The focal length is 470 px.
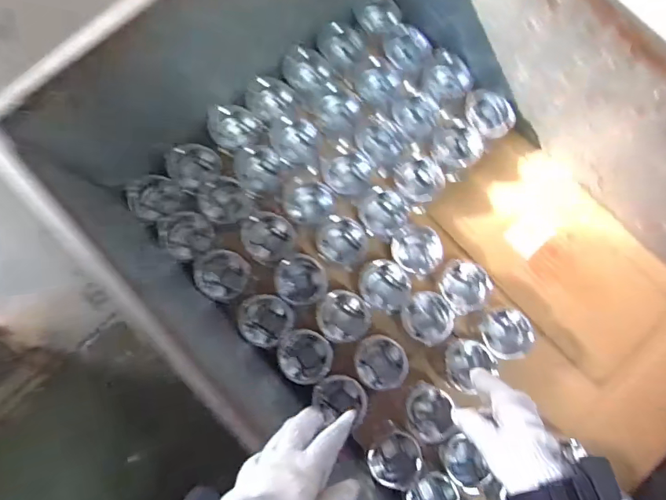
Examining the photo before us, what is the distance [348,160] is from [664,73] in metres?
0.537

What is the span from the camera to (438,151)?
3.074 ft

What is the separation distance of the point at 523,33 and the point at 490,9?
68 mm

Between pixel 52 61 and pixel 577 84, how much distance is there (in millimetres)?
771

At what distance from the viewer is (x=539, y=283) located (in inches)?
37.25

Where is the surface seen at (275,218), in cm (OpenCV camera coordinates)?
(-10.6, -5.9, 88.7)

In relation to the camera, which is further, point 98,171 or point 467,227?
point 467,227

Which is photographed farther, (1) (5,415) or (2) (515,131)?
(1) (5,415)

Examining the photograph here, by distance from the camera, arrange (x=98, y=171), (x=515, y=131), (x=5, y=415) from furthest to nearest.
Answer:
(x=5, y=415), (x=515, y=131), (x=98, y=171)

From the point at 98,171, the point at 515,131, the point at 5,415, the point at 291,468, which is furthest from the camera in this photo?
the point at 5,415

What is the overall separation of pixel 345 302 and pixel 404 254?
15.0cm

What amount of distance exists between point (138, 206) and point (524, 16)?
2.444 ft

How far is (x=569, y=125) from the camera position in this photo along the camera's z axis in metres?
0.841

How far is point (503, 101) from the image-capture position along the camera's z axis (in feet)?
3.016

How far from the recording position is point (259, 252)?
90.3 cm

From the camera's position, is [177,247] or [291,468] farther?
[177,247]

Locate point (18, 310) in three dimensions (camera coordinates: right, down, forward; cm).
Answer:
(-81.8, 15.9, 129.2)

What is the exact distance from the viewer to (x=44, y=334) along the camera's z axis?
4.204 feet

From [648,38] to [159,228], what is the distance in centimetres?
82.0

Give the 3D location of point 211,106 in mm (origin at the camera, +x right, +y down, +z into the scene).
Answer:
(-229, -272, 916)

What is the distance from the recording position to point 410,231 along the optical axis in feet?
3.034

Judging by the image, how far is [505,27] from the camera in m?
0.776

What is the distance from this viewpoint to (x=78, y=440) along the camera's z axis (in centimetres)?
134.5
